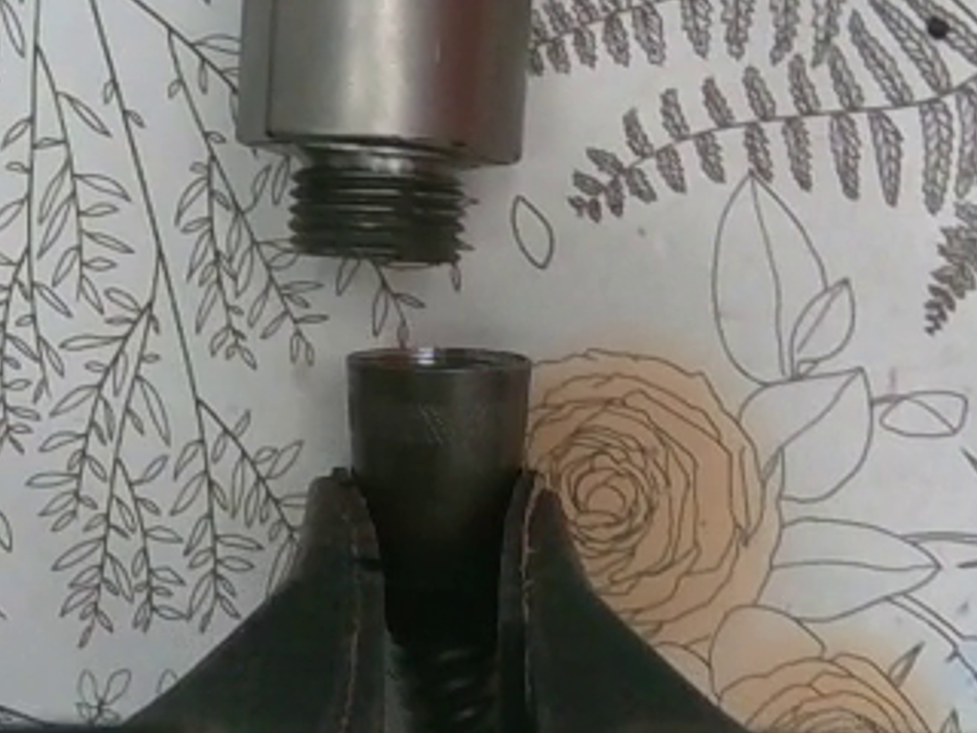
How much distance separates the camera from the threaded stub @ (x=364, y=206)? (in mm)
135 mm
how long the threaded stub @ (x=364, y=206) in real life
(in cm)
1.9 cm
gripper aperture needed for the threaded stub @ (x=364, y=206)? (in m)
0.012 m
